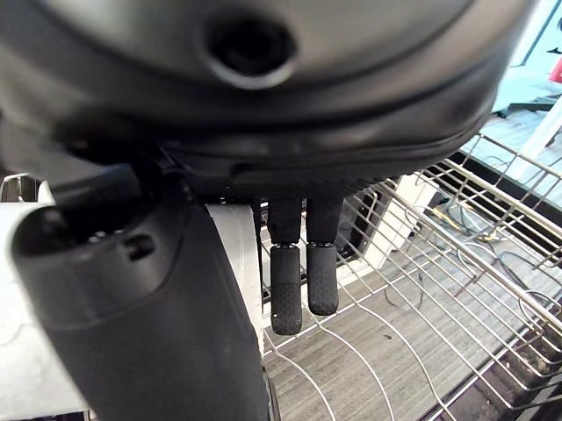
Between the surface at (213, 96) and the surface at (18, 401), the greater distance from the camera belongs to the surface at (18, 401).
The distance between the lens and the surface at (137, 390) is 6.3 centimetres.
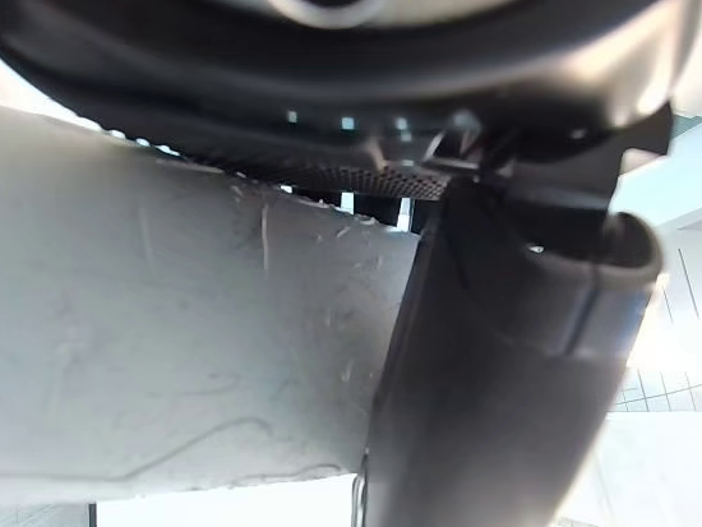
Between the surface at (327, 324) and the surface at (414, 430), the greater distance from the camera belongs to the surface at (327, 324).
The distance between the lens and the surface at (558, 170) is 5.0 centimetres.
